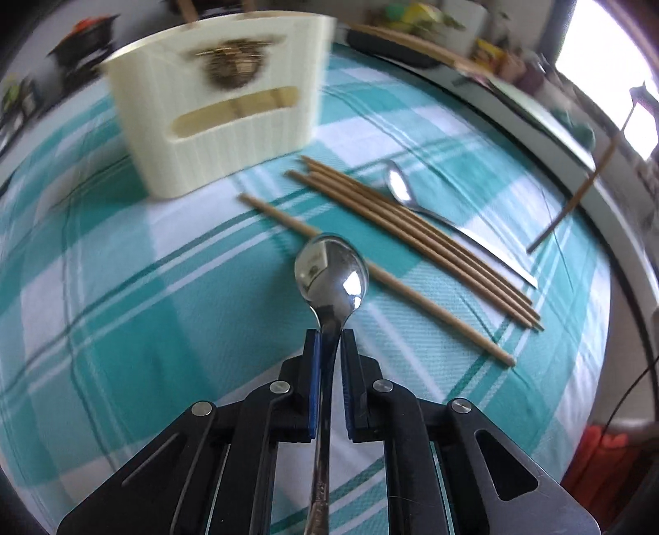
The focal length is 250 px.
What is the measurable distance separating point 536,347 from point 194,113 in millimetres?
306

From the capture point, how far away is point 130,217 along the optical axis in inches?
6.32

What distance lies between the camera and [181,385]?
11.5 centimetres

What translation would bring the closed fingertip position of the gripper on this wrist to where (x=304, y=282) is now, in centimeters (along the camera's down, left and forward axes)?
(-2.9, 1.2, 0.1)

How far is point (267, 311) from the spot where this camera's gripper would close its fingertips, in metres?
0.038

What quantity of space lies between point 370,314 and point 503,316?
0.110m

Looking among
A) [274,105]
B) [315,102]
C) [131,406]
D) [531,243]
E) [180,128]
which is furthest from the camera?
[531,243]

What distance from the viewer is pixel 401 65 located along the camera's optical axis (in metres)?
0.399

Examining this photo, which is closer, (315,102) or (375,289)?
(375,289)

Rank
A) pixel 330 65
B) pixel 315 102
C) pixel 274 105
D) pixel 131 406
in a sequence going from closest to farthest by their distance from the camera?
pixel 131 406 → pixel 274 105 → pixel 315 102 → pixel 330 65

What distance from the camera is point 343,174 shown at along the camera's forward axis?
0.654ft

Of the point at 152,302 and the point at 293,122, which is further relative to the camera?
the point at 293,122

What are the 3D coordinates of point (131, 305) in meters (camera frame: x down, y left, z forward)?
(0.022, 0.129, 0.130)

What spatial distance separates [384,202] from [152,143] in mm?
177

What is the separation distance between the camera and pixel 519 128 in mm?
292

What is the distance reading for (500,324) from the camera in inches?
6.12

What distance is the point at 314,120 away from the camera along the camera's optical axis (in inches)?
7.78

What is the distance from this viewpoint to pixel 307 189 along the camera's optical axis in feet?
0.627

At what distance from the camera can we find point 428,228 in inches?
7.36

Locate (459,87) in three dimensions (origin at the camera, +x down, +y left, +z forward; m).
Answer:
(-0.351, -0.250, 0.338)

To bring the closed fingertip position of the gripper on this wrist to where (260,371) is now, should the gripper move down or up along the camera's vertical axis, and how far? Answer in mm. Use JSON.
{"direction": "down", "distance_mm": 18}

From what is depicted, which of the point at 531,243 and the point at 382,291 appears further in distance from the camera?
the point at 531,243

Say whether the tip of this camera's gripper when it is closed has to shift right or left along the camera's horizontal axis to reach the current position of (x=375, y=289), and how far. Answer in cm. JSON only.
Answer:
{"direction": "right", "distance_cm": 3.0}

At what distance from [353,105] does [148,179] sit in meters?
0.255

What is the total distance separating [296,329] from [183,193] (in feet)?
0.461

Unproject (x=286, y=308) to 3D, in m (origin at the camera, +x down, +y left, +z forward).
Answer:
(0.021, 0.023, 0.145)

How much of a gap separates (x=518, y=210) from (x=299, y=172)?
24.5 cm
